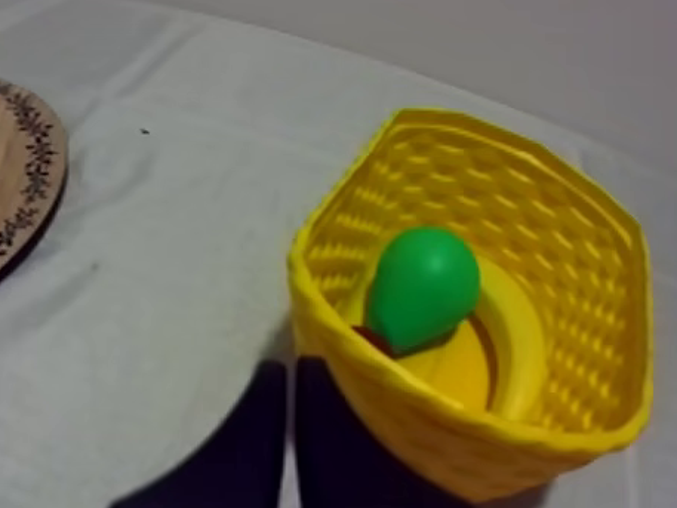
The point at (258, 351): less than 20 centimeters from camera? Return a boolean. false
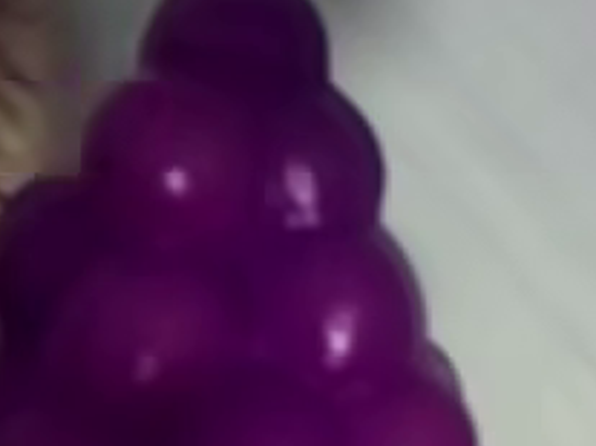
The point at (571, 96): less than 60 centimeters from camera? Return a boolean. true
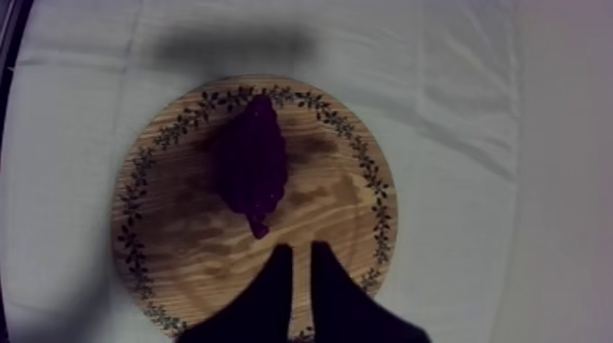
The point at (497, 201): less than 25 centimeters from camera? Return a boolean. false
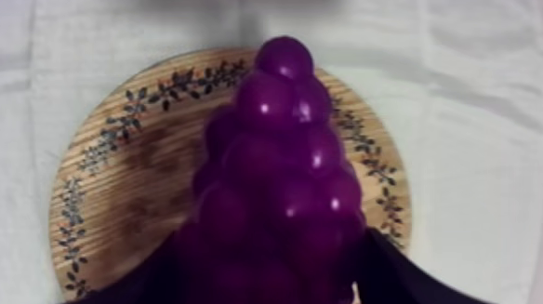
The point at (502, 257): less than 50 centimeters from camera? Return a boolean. true
